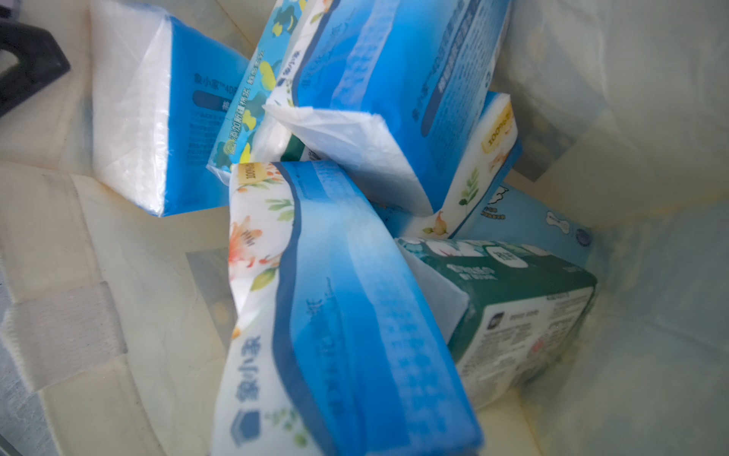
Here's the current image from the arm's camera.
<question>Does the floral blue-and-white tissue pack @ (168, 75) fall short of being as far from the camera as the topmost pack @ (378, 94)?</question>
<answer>no</answer>
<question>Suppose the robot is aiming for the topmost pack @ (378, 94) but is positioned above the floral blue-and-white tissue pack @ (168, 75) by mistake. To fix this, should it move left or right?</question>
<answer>right</answer>
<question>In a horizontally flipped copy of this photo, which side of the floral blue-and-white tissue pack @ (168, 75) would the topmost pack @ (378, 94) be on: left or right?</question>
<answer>left</answer>
